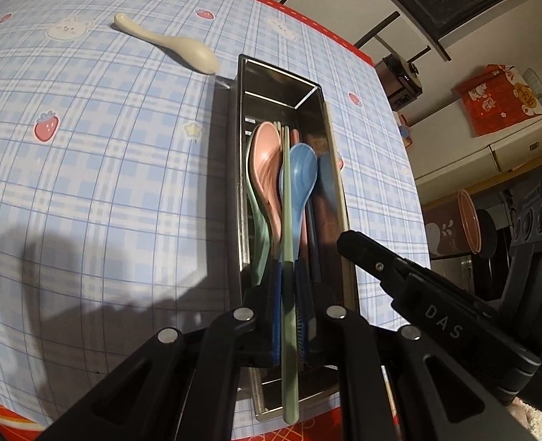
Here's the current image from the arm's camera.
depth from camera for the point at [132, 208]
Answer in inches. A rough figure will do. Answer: The depth is 6in.
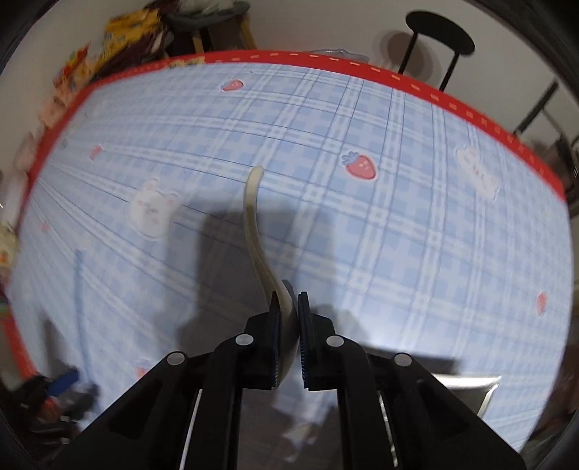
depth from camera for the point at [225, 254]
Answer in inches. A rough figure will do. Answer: The depth is 6in.
